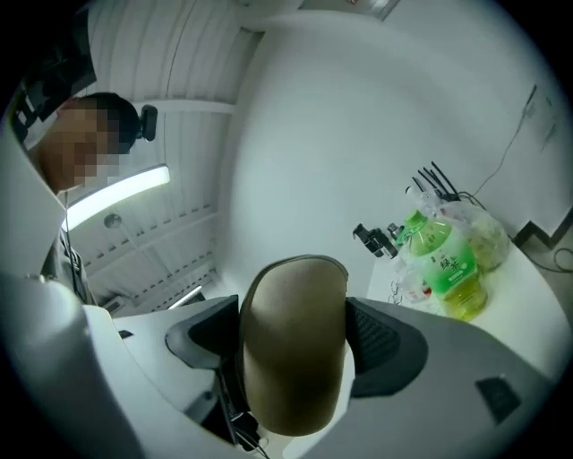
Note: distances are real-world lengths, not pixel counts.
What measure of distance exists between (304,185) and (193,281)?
481.6cm

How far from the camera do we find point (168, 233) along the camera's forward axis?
1.727m

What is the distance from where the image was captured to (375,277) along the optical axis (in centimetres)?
66.4

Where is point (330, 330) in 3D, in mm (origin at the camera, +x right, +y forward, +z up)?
(25, 69, -60)

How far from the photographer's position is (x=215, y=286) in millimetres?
4276

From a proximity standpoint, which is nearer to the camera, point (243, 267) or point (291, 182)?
point (291, 182)

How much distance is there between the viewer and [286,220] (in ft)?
4.608

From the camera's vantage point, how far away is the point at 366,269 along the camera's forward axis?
1071mm

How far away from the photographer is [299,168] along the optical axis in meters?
1.076

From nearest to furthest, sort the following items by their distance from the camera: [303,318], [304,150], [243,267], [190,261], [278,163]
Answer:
[303,318], [304,150], [278,163], [243,267], [190,261]

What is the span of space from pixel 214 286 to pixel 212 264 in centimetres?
94.5

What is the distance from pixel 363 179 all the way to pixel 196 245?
3366 mm

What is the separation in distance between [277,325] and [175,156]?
2.016 meters

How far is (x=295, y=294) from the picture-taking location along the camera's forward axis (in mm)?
71

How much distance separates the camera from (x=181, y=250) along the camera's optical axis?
2474mm

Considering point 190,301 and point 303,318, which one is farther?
point 190,301

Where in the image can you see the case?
[295,350]

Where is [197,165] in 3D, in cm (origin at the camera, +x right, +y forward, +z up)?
(-124.7, 154.1, 90.0)
